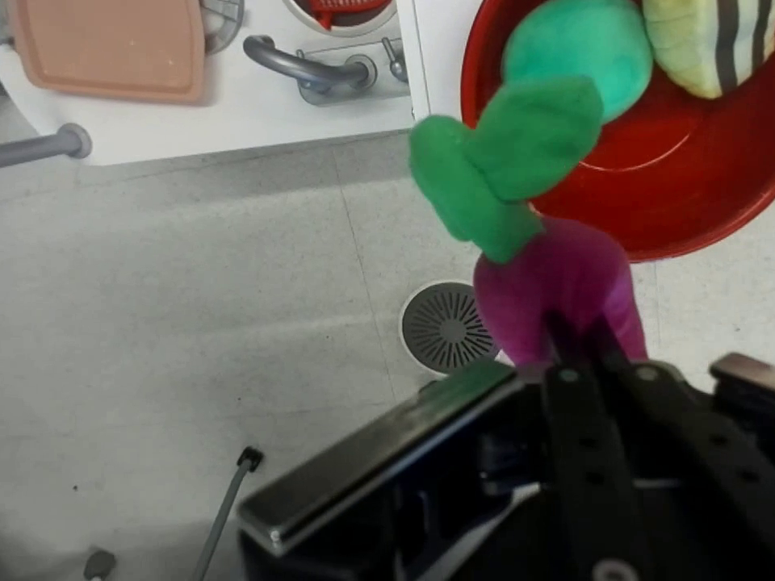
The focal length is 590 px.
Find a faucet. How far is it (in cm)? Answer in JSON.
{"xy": [319, 75], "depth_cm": 54.6}
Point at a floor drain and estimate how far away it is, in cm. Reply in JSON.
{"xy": [445, 336], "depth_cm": 131.7}
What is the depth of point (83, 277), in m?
1.32
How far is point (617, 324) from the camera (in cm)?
15.6
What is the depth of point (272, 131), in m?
0.71
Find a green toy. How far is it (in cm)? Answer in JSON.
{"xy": [538, 130], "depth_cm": 14.9}
